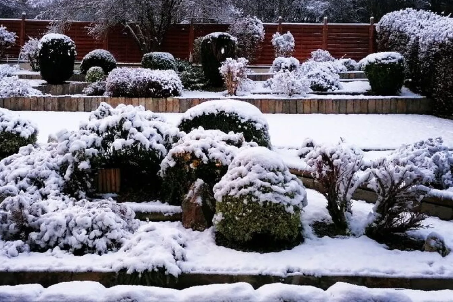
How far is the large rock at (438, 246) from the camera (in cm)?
387.5
